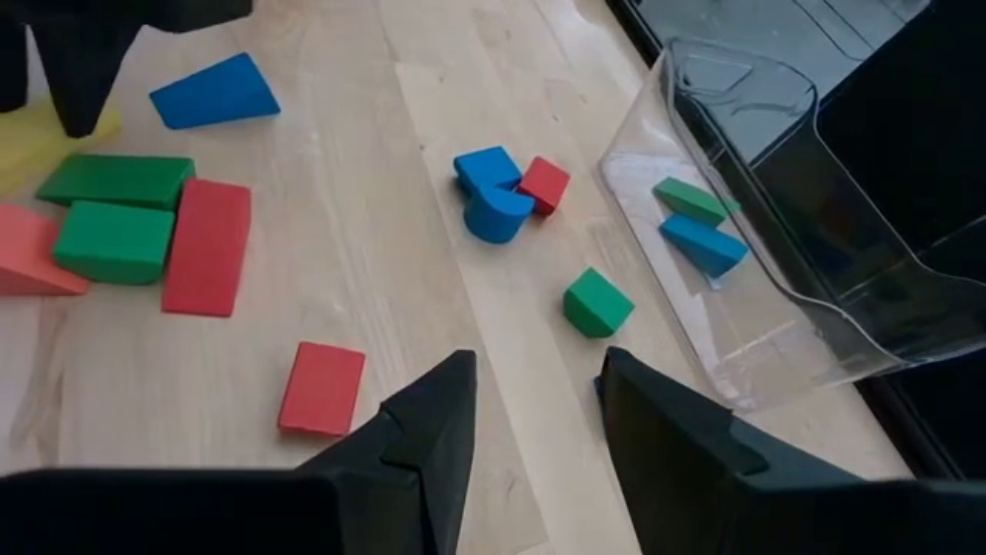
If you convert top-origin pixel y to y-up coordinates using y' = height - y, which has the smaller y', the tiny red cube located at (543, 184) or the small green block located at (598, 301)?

the small green block

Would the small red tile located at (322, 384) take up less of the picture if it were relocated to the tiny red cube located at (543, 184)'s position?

yes

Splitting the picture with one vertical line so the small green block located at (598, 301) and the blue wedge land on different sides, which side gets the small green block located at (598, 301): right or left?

right

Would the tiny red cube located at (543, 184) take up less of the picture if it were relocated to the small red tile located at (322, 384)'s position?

no

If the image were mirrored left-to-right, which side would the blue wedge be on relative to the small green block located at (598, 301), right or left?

right

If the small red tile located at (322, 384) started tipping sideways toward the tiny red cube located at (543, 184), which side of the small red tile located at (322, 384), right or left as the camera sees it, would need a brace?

right

